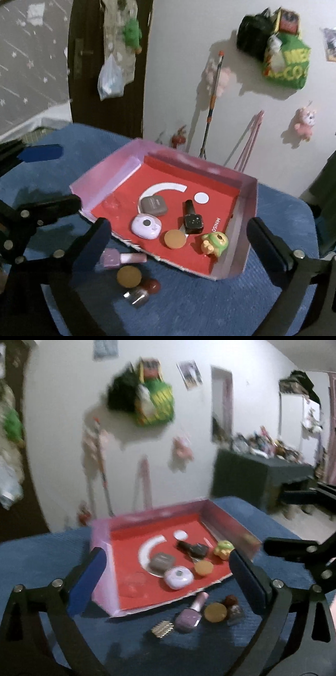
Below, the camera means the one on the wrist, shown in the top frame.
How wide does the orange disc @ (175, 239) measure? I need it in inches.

1.6 in

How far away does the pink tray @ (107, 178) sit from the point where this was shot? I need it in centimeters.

35.5 cm

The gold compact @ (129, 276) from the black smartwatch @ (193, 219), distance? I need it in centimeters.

15.3 cm

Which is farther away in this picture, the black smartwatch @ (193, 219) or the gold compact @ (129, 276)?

The black smartwatch

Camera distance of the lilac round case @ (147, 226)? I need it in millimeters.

272 mm

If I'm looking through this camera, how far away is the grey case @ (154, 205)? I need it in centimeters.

31.9 cm

